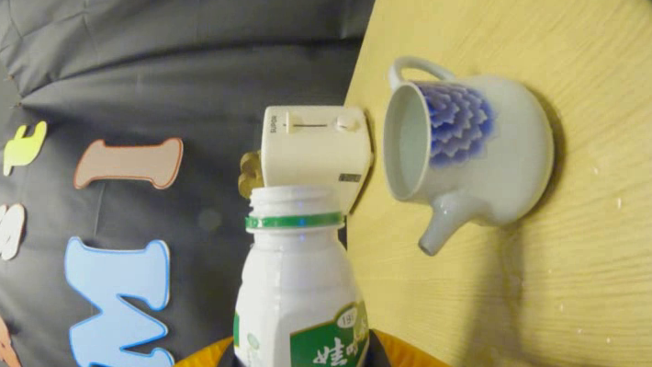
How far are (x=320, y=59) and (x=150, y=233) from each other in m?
0.764

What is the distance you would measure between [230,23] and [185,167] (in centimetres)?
53.8

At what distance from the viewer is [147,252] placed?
55.3 centimetres

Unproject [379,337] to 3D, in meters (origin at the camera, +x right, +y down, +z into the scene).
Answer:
(0.026, 0.078, 0.117)

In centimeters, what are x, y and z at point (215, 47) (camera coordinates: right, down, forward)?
(-34.9, -51.9, 83.7)

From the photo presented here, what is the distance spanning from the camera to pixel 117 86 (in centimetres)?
79.8

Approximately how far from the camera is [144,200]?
627 millimetres

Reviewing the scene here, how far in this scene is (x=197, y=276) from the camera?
0.557 meters

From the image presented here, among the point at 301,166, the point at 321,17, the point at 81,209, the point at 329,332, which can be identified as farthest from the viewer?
the point at 321,17

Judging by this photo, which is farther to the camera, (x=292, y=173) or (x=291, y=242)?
(x=292, y=173)

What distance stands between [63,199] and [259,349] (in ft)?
2.853

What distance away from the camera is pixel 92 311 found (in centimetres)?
46.0

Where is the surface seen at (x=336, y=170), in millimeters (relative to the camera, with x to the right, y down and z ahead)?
(17, -23, 471)

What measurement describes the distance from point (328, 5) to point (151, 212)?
0.819 metres

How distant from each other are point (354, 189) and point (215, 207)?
1.095ft

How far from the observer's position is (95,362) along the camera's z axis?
15.67 inches

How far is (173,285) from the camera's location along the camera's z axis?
0.535 m

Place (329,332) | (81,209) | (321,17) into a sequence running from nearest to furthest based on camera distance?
(329,332) → (81,209) → (321,17)

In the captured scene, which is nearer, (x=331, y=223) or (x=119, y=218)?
(x=331, y=223)

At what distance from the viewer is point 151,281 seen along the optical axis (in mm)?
525

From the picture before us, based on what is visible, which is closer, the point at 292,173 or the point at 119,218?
the point at 292,173

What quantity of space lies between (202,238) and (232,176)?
19.0 cm

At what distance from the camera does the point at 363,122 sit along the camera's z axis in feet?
1.619
